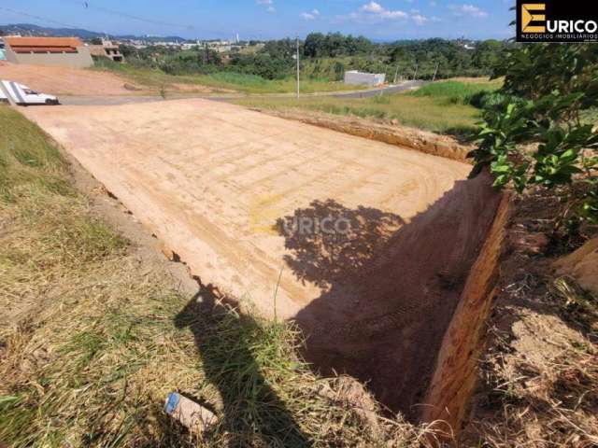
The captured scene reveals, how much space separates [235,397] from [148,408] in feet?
2.13

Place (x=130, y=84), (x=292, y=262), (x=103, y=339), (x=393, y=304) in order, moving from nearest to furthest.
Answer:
1. (x=103, y=339)
2. (x=393, y=304)
3. (x=292, y=262)
4. (x=130, y=84)

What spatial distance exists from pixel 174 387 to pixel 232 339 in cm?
60

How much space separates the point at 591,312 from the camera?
2.25 metres

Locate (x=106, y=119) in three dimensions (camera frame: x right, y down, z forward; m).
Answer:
(-10.61, -5.81, 15.45)

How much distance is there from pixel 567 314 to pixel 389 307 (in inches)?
126

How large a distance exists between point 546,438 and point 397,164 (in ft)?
33.4

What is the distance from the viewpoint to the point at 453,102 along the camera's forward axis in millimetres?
24031

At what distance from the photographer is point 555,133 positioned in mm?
1826

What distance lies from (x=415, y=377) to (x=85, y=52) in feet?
172

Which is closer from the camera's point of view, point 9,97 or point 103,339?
point 103,339

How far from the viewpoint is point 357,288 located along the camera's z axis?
5.72 m

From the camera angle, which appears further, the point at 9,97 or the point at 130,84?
the point at 130,84

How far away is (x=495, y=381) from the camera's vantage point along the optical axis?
78.9 inches

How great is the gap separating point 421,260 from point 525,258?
3.20 meters

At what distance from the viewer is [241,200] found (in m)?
8.52

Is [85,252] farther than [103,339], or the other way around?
[85,252]

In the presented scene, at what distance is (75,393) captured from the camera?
2.09 meters

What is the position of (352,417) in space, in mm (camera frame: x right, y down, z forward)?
(389, 1404, 2023)

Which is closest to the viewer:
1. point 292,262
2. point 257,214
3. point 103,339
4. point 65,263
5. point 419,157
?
point 103,339

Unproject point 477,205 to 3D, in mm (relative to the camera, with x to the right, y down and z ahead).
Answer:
(5236, -533, 8180)

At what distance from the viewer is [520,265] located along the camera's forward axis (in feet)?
10.3

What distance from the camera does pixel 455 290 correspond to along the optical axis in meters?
5.64
